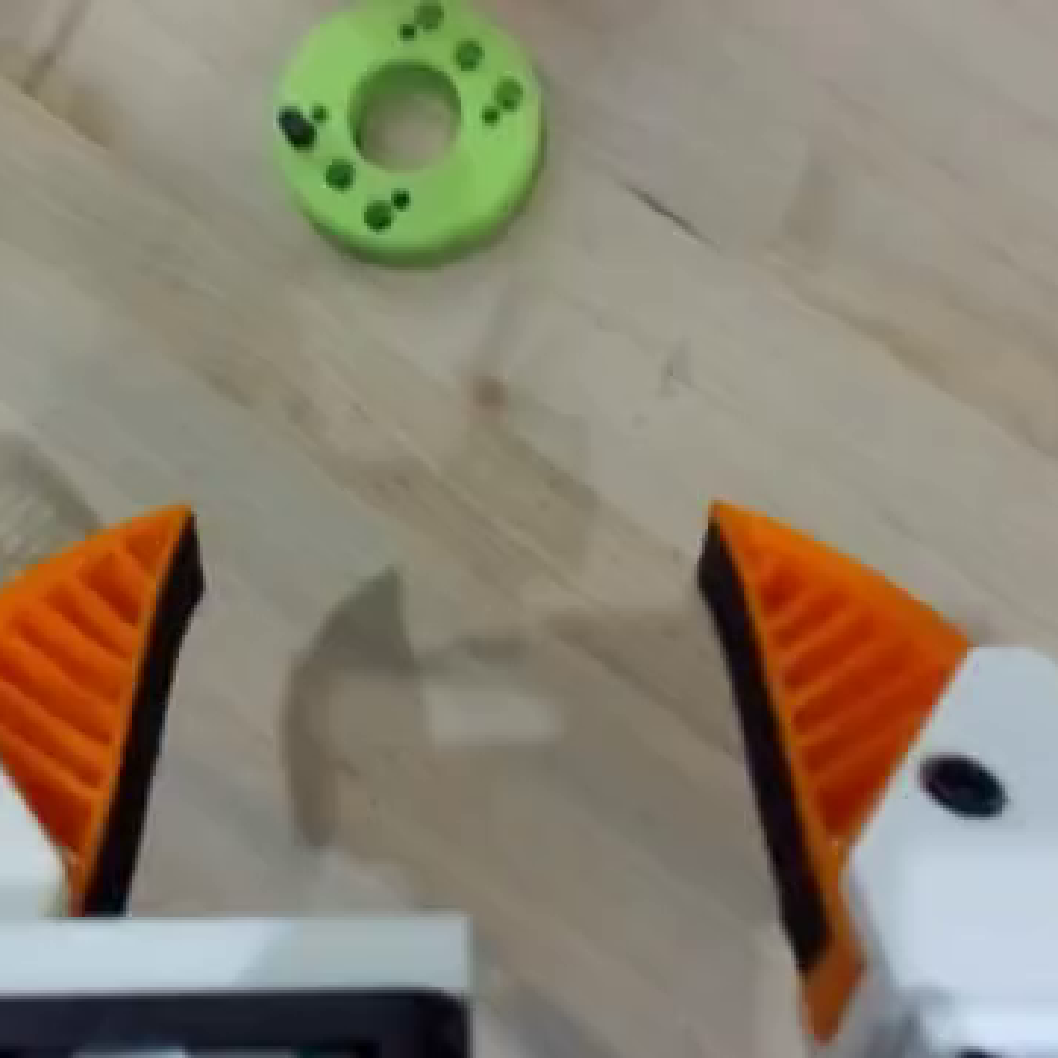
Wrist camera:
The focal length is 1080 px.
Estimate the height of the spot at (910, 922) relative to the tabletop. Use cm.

about 26.4 cm

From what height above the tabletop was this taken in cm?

about 35.4 cm

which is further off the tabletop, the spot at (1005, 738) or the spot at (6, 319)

the spot at (1005, 738)

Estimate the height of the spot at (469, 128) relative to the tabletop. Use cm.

about 2.0 cm

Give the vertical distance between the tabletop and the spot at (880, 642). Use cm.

about 23.4 cm

